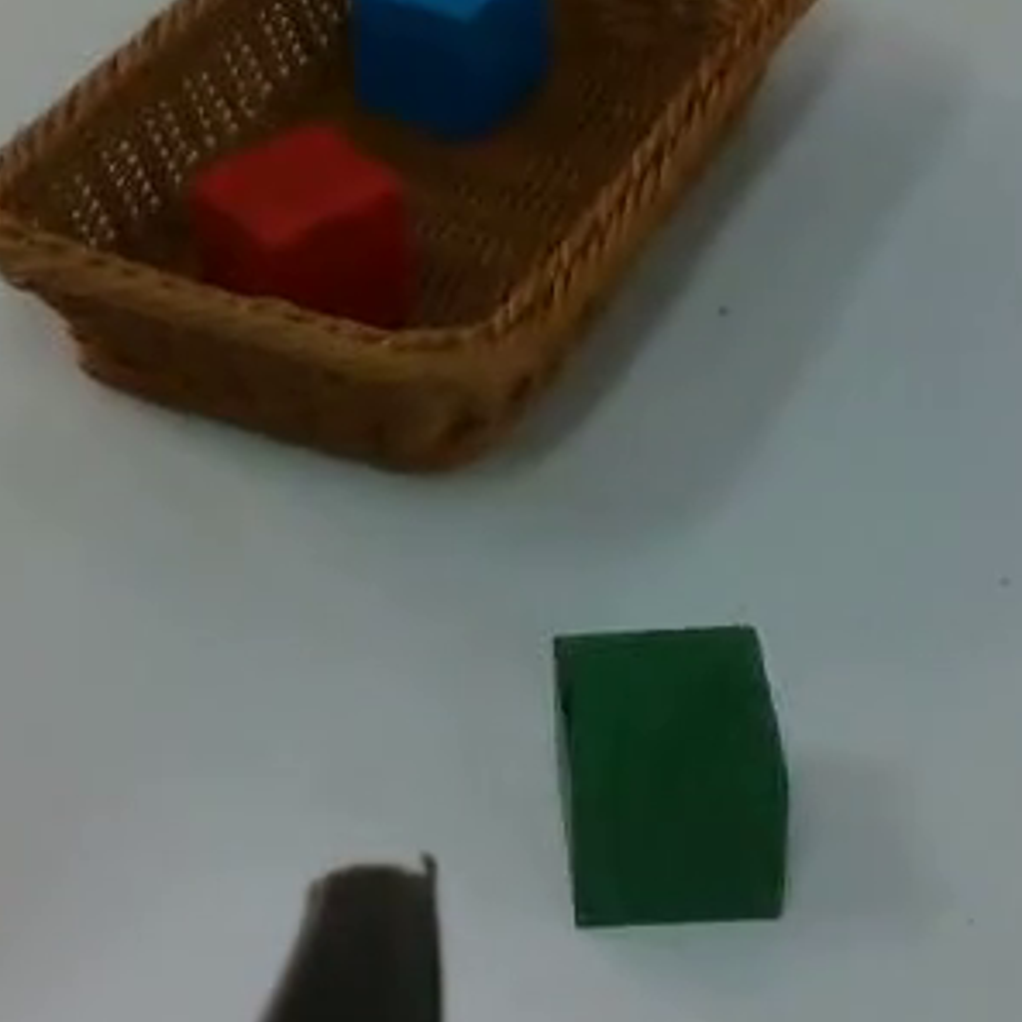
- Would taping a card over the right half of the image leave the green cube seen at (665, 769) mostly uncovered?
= no
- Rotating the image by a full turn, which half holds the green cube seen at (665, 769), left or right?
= right
